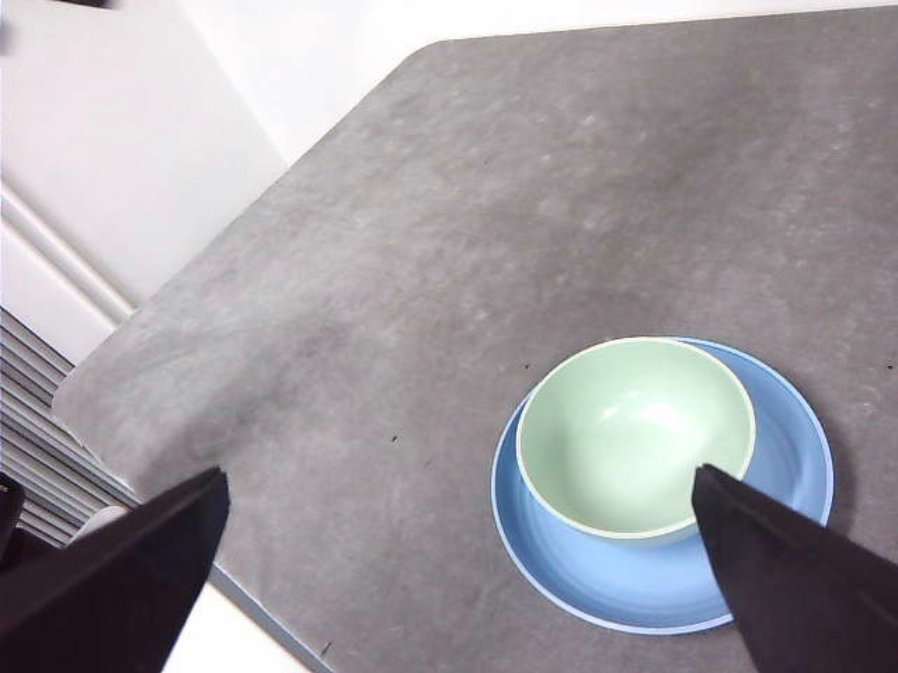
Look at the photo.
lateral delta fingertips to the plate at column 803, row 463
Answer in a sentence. The off-center distance of the plate at column 803, row 463 from the gripper centerline is 0.196 meters right.
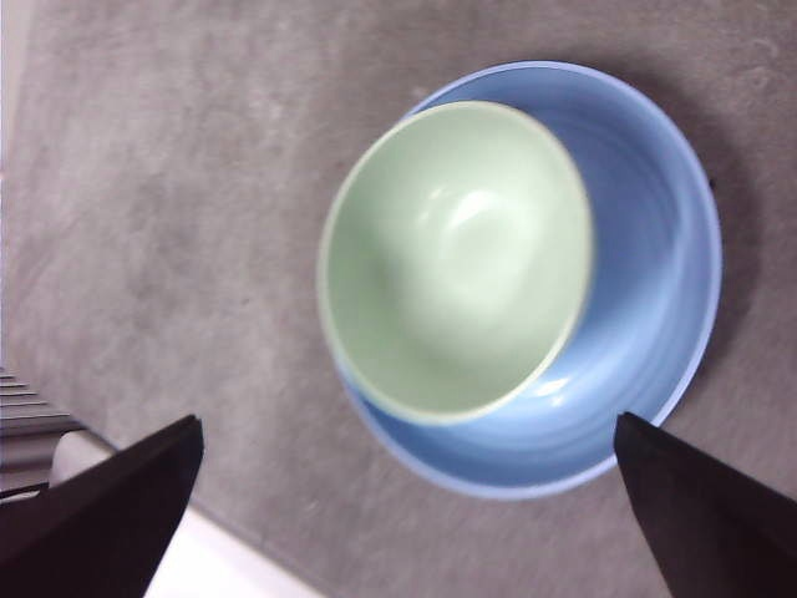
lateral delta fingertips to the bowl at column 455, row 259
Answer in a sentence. The off-center distance of the bowl at column 455, row 259 from the gripper centerline is 0.024 meters right.
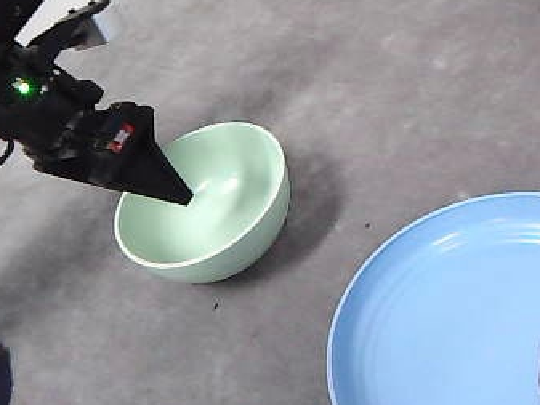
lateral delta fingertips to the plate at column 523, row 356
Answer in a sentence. The off-center distance of the plate at column 523, row 356 from the gripper centerline is 0.135 meters right.
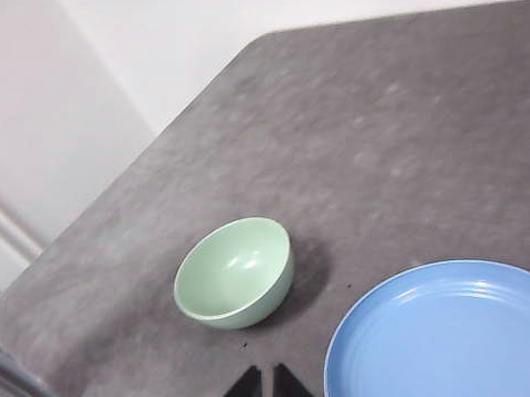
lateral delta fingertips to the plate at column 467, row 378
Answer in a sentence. The off-center distance of the plate at column 467, row 378 from the gripper centerline is 0.156 meters right.
